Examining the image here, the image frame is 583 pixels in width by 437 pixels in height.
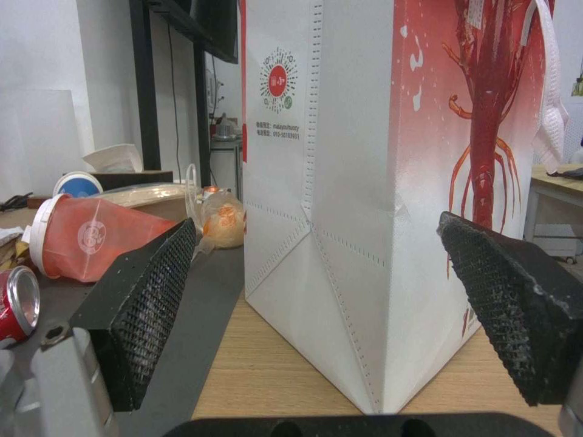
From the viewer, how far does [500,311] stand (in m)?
0.090

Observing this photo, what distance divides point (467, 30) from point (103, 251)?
0.434 m

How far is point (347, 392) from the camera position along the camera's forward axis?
0.219 metres

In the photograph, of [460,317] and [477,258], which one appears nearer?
[477,258]

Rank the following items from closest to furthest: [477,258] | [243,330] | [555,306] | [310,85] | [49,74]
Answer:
[555,306] → [477,258] → [310,85] → [243,330] → [49,74]

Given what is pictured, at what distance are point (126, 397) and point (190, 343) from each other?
0.673 ft

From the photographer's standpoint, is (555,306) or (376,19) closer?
(555,306)

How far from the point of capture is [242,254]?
471mm

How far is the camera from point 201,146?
54.67 inches

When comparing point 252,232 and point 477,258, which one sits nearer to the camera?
point 477,258

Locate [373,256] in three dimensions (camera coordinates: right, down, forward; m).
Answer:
(0.051, 0.016, 0.183)

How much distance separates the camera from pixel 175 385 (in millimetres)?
230

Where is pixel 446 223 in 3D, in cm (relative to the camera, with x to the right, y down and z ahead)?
(6.3, 0.1, 11.9)

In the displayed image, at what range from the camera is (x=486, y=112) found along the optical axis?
8.30 inches

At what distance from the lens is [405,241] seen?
0.178m

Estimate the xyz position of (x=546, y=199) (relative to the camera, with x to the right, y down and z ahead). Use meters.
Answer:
(0.963, -0.063, 1.098)

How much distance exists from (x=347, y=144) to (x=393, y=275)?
2.68 inches

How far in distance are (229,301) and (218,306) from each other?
1.4cm

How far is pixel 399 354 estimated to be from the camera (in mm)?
192

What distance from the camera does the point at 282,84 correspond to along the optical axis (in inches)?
9.62

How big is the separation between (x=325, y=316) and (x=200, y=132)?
4.234 ft

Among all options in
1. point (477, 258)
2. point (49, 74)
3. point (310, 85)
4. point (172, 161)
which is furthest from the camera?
point (172, 161)

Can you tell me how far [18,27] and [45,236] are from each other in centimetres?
60.1
